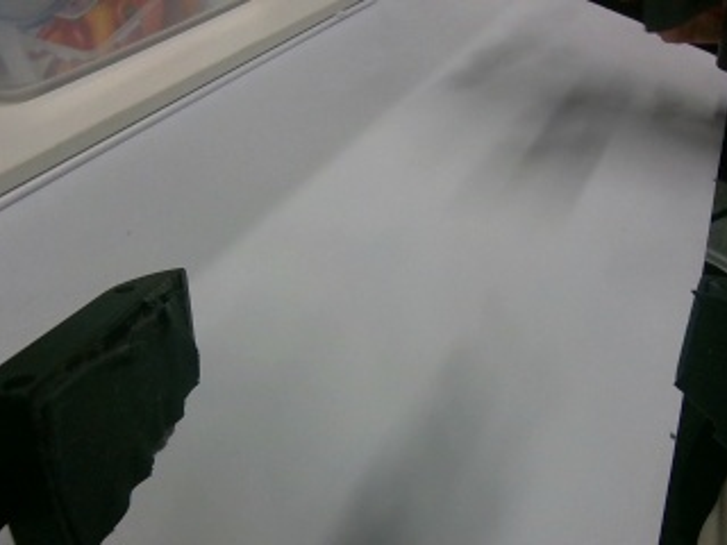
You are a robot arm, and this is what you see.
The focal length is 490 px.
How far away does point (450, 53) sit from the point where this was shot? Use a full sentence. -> Judging by eye, point (450, 53) is 35.5 centimetres from the camera.
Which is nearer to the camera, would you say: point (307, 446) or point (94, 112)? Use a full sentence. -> For point (307, 446) versus point (94, 112), closer to the camera is point (307, 446).
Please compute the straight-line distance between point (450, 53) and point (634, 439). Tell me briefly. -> Straight-line distance, point (450, 53) to point (634, 439): 28.5 centimetres.
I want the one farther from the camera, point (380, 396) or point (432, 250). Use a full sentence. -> For point (380, 396) versus point (432, 250), the deeper object is point (432, 250).
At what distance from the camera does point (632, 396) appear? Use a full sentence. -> The camera sees point (632, 396) at a depth of 19.4 centimetres.
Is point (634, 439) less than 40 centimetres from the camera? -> yes
